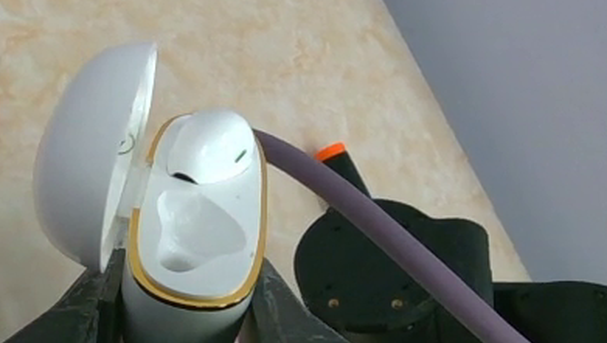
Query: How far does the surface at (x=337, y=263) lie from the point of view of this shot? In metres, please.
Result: The camera is 0.257 metres from the surface at (x=337, y=263).
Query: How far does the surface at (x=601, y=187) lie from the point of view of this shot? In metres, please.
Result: The camera is 0.860 metres from the surface at (x=601, y=187).
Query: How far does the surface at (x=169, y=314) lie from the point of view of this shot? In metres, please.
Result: The camera is 0.104 metres from the surface at (x=169, y=314).
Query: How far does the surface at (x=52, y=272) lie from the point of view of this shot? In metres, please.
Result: The camera is 0.399 metres from the surface at (x=52, y=272).
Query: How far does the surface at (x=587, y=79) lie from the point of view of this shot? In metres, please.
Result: The camera is 0.844 metres from the surface at (x=587, y=79).
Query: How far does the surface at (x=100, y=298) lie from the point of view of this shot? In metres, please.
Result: The camera is 0.106 metres from the surface at (x=100, y=298).
